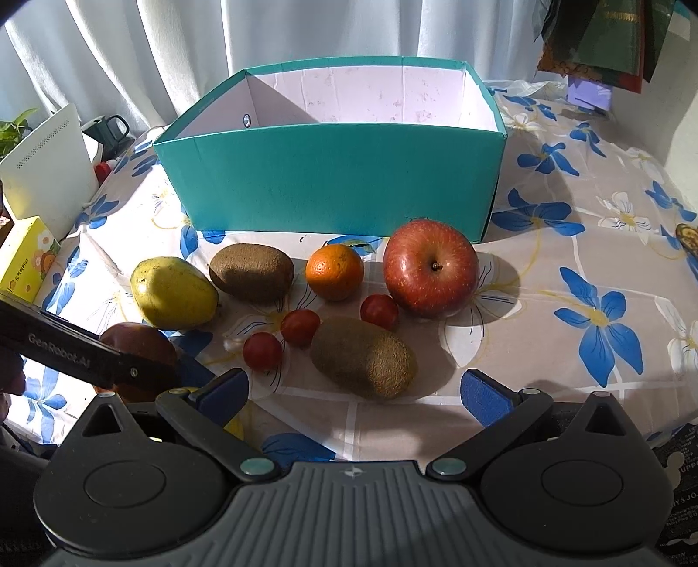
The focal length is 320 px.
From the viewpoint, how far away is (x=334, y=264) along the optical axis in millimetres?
220

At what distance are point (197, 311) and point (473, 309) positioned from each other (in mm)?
205

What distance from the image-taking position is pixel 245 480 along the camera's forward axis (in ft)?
0.170

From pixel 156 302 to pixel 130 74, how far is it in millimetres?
553

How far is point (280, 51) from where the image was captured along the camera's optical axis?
0.446m

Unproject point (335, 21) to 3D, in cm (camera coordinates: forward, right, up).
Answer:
(41.5, -3.0, 47.0)

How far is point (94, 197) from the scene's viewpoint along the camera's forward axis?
1.335 ft

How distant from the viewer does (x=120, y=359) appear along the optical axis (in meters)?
0.133

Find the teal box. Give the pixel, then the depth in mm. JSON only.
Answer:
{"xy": [332, 183], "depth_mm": 240}

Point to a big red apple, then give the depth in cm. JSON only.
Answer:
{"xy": [431, 273], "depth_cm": 20.0}

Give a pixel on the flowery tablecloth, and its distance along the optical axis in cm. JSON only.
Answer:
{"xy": [567, 349], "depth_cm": 20.5}

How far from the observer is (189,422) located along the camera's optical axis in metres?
0.069

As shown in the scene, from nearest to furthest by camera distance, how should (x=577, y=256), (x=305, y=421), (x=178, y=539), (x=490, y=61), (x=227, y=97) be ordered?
1. (x=178, y=539)
2. (x=305, y=421)
3. (x=577, y=256)
4. (x=227, y=97)
5. (x=490, y=61)

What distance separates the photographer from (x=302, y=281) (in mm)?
262

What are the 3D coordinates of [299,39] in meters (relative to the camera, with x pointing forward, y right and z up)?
(0.434, -0.093, 0.442)

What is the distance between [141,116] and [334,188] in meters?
0.556

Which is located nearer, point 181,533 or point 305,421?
point 181,533

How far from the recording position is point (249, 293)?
23.3 centimetres

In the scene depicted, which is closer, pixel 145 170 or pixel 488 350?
pixel 488 350

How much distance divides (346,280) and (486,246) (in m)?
0.133

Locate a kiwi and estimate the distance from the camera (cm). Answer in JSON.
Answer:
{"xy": [362, 358], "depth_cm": 18.6}
